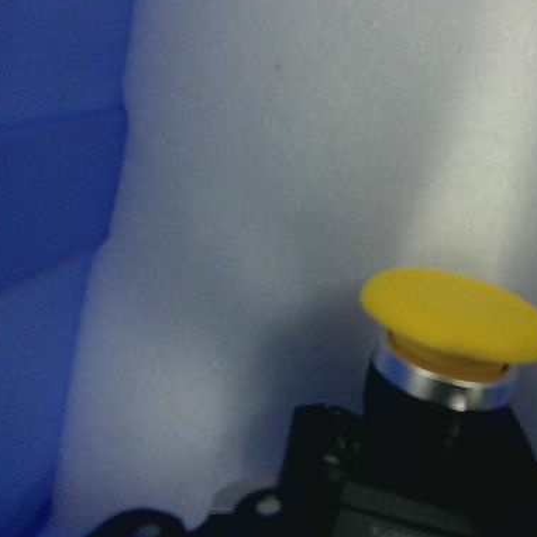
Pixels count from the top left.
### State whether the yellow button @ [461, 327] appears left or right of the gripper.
Right

